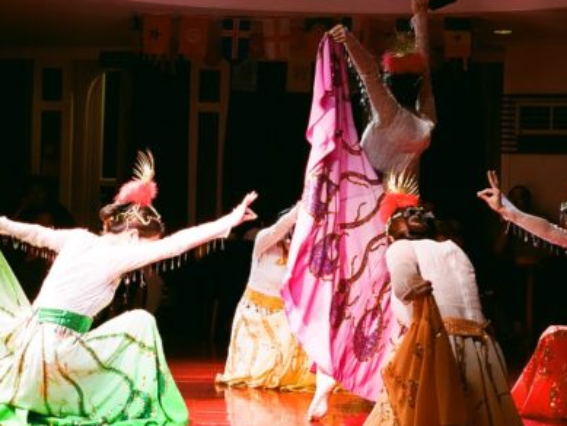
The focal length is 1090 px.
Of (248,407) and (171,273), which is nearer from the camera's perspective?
(248,407)

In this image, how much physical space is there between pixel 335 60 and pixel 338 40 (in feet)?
1.28

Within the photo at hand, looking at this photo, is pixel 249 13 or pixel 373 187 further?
pixel 249 13

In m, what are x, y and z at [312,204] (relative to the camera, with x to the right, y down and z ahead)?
(0.15, -0.04, 5.53)

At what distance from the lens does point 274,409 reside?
609 centimetres

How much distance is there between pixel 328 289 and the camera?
5.52 m

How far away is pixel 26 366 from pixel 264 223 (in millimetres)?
5051

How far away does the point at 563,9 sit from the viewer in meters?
8.38

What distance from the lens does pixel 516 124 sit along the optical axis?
9917 mm

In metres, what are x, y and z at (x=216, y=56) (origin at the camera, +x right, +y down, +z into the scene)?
(-0.55, -1.30, 9.07)

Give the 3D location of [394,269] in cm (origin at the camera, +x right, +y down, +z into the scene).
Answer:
(44, 22, 432)

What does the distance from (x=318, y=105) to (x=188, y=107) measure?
17.1 ft

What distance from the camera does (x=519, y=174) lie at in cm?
998

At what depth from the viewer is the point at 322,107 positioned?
560 cm

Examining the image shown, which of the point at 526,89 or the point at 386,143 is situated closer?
the point at 386,143

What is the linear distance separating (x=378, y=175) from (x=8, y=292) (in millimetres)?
2056

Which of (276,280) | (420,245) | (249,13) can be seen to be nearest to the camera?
(420,245)

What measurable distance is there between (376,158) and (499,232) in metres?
4.35

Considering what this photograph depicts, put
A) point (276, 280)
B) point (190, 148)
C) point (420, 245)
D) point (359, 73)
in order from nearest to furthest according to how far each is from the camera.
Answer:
1. point (420, 245)
2. point (359, 73)
3. point (276, 280)
4. point (190, 148)

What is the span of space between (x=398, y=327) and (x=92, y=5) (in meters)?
4.51

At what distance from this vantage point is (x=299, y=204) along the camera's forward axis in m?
5.90

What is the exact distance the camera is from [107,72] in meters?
11.0

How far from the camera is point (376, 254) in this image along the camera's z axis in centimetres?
557
